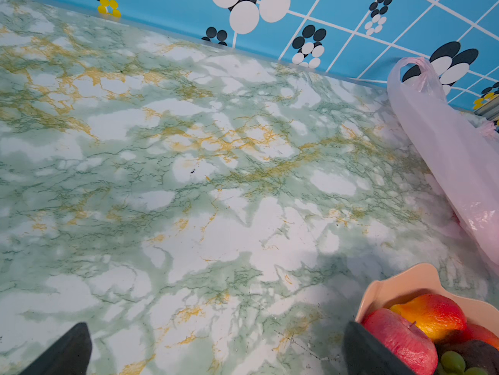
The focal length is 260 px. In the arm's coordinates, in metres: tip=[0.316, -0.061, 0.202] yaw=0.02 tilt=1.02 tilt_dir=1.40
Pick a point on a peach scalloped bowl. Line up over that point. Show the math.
Peach scalloped bowl: at (418, 281)
Where the gripper would land: (156, 344)
Offset right in the picture ≈ 0.301 m
Offset up in the picture ≈ 0.059 m
Picture right, in the arm's axes = (cos(yaw), sin(yaw)) = (cos(0.02), sin(0.02)) = (1.000, 0.020)
Picture up, in the arm's axes = (-sin(yaw), cos(yaw)) = (-0.020, 1.000)
Move = offset right · picture right + offset up · picture up = 0.301 · (1.000, 0.020) + 0.059 · (-0.020, 1.000) = (0.300, 0.065) m
Goal = tip + move = (0.316, -0.061) + (0.300, 0.065) = (0.616, 0.004) m
Length of the move = √(0.300² + 0.065²) = 0.307 m
Already lined up (within 0.02 m)? 0.307 ≥ 0.02, so no
